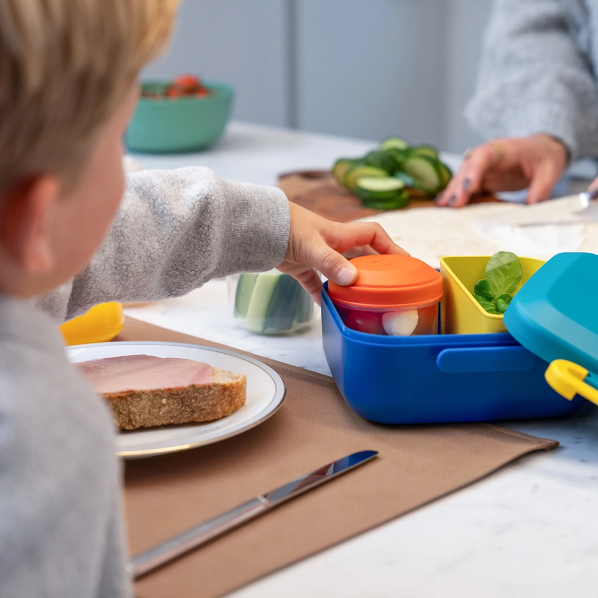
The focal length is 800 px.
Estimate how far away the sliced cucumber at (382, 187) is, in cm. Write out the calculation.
Opposite edges: (355, 188), (404, 188)
Real size ≈ 9.0 cm
Size in pixels = 404 − 355 = 49 px
Distance from the camera = focal length × real size ÷ size in pixels = 800 × 9.0 ÷ 49 = 146.9 cm
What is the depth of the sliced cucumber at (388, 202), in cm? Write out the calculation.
Opposite edges: (361, 204), (408, 196)
Real size ≈ 8.8 cm
Size in pixels = √((408 − 361)² + (204 − 196)²) = 48 px
Distance from the camera = focal length × real size ÷ size in pixels = 800 × 8.8 ÷ 48 = 146.7 cm
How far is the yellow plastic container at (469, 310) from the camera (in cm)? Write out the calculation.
Opposite edges: (439, 261), (545, 261)
Real size ≈ 10.1 cm
Size in pixels = 545 − 439 = 106 px
Distance from the camera = focal length × real size ÷ size in pixels = 800 × 10.1 ÷ 106 = 76.2 cm
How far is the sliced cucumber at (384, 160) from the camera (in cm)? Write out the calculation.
Opposite edges: (367, 154), (399, 168)
Real size ≈ 7.2 cm
Size in pixels = √((399 − 367)² + (168 − 154)²) = 35 px
Distance from the camera = focal length × real size ÷ size in pixels = 800 × 7.2 ÷ 35 = 164.6 cm
